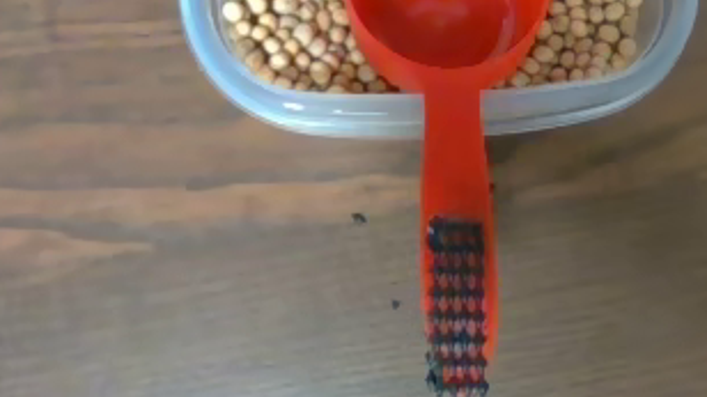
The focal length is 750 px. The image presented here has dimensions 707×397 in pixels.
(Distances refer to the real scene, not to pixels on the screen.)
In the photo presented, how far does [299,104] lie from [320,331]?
9.9 cm

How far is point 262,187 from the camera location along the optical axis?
0.968 ft

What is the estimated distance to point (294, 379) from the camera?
0.283 meters

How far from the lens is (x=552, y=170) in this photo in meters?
0.292

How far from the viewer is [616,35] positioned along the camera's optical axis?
24.6cm

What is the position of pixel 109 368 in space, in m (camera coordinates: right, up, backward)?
(-0.088, -0.063, -0.287)

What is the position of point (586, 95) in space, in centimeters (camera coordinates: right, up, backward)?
(7.1, 3.2, -22.2)

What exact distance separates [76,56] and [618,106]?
0.669 ft

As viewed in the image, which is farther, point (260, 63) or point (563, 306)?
point (563, 306)

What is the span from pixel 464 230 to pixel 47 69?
0.184 metres

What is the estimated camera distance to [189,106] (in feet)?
0.988

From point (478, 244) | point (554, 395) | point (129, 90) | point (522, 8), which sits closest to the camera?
point (478, 244)

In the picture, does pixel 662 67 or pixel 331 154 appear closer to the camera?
pixel 662 67

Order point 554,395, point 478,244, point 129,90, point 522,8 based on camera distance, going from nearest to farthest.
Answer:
point 478,244 → point 522,8 → point 554,395 → point 129,90

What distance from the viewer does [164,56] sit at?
0.305 metres

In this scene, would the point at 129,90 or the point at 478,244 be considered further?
the point at 129,90

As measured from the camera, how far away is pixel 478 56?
23.1 centimetres

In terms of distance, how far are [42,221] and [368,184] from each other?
121 mm

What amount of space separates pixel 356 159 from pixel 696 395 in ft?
0.538

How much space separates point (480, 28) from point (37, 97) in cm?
17.2

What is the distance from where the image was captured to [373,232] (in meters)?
0.291

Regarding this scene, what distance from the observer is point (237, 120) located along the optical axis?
0.300 m

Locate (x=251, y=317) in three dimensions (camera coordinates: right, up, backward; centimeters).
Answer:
(-3.7, -4.5, -28.7)
